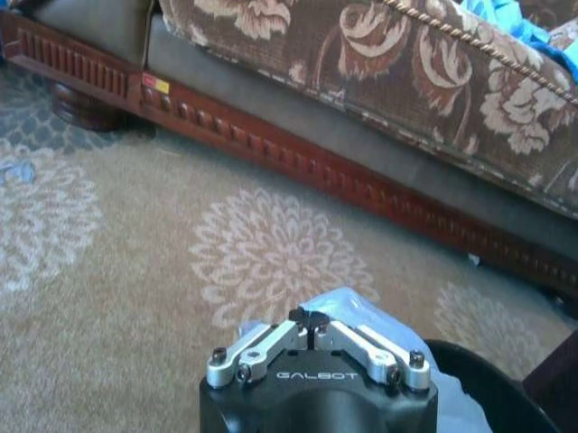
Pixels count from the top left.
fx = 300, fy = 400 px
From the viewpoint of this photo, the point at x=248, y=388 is 4.6 in away.
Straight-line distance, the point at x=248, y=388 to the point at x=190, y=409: 13.6 in.
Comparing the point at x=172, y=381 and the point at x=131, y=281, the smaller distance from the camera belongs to the point at x=172, y=381.
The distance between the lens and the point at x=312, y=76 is 22.4 in.
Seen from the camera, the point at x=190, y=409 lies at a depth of 15.9 in.
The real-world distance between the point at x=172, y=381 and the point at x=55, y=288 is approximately 8.2 in.
